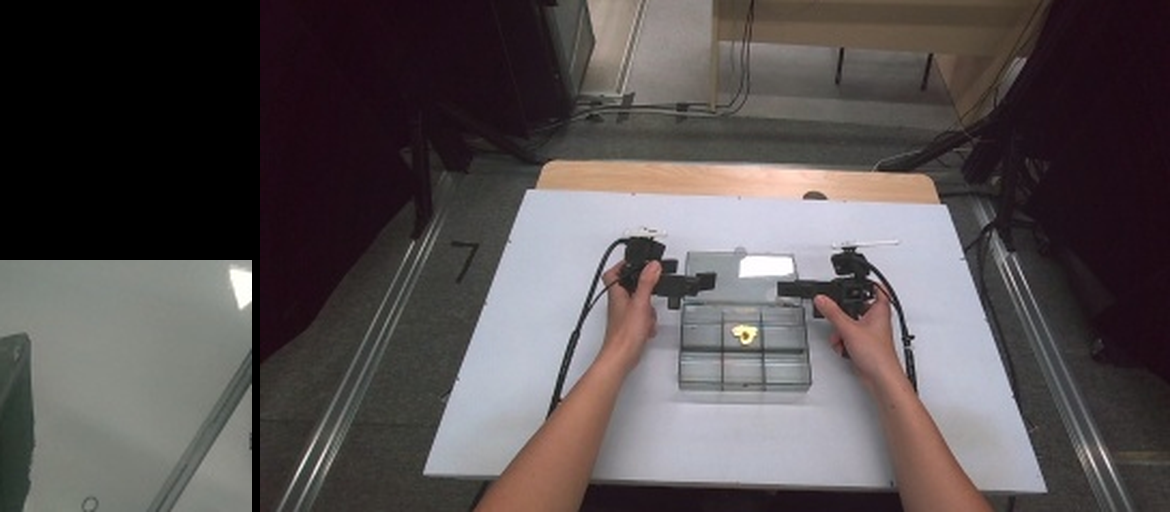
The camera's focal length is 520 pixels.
The lid at (82,297) is how far from the camera? Use a full sentence. Answer: The picture puts the lid at (82,297) at a depth of 159 mm.
Which one is more in the foreground, the spot at pixel (13,318) or the spot at pixel (231,479)? Use a full sentence. Answer: Of the spot at pixel (13,318) and the spot at pixel (231,479), the one in front from the camera's view is the spot at pixel (231,479).
I need to know: is the spot at pixel (238,448) over 230 mm from the camera? Answer: no
Is the camera closer to the spot at pixel (236,409) than to the spot at pixel (85,335)? Answer: yes
Report the depth value at the spot at pixel (85,333). Use a full sentence. Answer: From where the picture was taken, the spot at pixel (85,333) is about 154 mm away.
how about the spot at pixel (152,455), is it farther than 51 mm from the camera Answer: yes
Tell me how far it is between the spot at pixel (231,479) and the lid at (82,297). Use a full sentence. Answer: The vector from the spot at pixel (231,479) to the lid at (82,297) has a length of 74 mm.
